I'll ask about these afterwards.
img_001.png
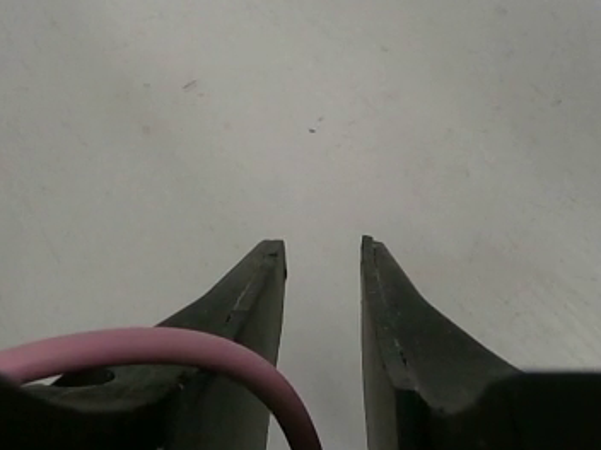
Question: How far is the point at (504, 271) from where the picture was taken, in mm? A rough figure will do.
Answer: The photo places the point at (504, 271) at a depth of 209 mm.

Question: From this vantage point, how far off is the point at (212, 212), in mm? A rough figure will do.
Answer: As far as I can tell, the point at (212, 212) is 248 mm from the camera.

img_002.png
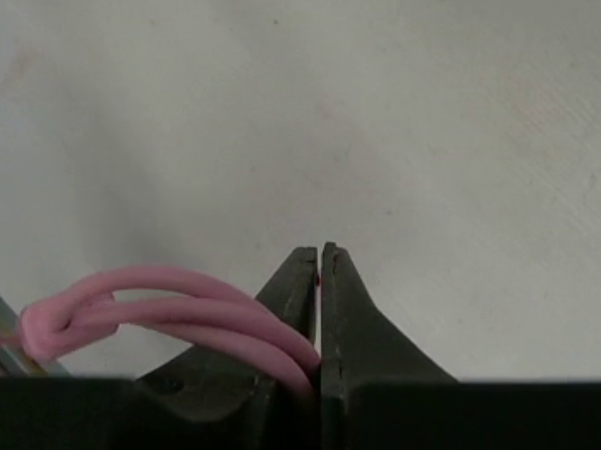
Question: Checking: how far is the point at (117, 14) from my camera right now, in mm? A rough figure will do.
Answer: From the lens, the point at (117, 14) is about 368 mm away.

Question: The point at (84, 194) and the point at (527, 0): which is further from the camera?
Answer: Between the point at (84, 194) and the point at (527, 0), the more distant from the lens is the point at (84, 194).

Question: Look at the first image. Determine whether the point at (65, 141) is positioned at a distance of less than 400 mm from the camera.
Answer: Yes

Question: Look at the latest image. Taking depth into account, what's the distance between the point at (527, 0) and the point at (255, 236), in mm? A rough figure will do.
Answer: Between the point at (527, 0) and the point at (255, 236), the distance is 183 mm.

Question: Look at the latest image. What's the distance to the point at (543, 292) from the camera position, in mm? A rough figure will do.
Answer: The point at (543, 292) sits 326 mm from the camera.

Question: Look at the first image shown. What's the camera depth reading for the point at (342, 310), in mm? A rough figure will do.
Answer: Measured from the camera, the point at (342, 310) is 223 mm away.

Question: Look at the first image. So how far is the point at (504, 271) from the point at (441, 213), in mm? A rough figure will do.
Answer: The point at (504, 271) and the point at (441, 213) sit about 28 mm from each other.

